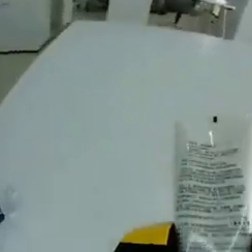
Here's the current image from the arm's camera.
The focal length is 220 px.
Point <248, 29> is at a depth of 78.8 in.
The image puts the white tube located at <214, 219> at a depth of 3.6 in.
The z-distance from the camera to point <139, 16> is 75.1 in.
distance from the table located at <83, 126> to the white tube located at <214, 219> is roughly 11.1 in
The range from the camera to the table located at <83, 126> is 13.6 in.
From the viewpoint of this photo, point <244, 225> is 3.3 in away.
Point <191, 45> sits deeper in the scene than point <211, 164>, by 21.3 in.
Ranking point <170, 242> and point <38, 37> by depth, the farther comes out as point <38, 37>.
